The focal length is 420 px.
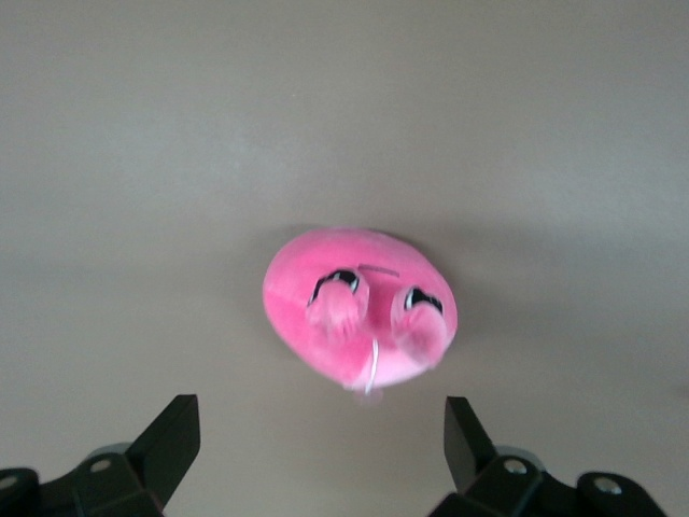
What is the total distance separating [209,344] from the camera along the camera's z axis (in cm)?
49.2

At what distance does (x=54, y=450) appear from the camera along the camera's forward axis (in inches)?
20.41

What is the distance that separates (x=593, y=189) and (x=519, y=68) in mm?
153

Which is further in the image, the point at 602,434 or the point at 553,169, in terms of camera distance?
the point at 602,434

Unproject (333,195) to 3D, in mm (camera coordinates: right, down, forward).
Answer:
(-16, -75, 461)

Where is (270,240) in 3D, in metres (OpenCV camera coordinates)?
(-0.087, -0.025, 0.471)

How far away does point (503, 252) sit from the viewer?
0.466 m

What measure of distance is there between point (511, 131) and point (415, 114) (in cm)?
10.6

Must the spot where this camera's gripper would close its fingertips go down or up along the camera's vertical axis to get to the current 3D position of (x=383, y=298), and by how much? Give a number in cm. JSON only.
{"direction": "up", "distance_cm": 3.4}

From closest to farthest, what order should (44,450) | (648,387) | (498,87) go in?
(498,87), (648,387), (44,450)

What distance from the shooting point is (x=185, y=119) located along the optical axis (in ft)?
1.485

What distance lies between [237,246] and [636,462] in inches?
21.36

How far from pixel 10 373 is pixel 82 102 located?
33.6 centimetres

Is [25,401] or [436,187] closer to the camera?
[436,187]

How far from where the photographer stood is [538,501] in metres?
0.096

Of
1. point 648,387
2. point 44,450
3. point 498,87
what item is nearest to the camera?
point 498,87

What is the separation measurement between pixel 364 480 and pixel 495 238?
0.334 m

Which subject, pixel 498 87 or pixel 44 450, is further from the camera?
pixel 44 450

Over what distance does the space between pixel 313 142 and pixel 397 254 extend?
6.86 inches

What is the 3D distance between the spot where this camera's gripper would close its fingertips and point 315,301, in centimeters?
14.8

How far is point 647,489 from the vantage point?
0.506m

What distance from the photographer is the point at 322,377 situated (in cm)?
49.4

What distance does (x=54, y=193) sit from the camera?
18.45 inches

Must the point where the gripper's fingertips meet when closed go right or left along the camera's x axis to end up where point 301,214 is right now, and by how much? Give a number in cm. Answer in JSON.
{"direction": "left", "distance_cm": 4.1}

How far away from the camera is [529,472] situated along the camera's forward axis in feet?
0.333

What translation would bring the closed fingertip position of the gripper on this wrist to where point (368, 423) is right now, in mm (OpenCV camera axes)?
(35, 132, 338)

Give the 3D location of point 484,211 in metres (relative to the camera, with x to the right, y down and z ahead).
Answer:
(0.151, -0.057, 0.460)
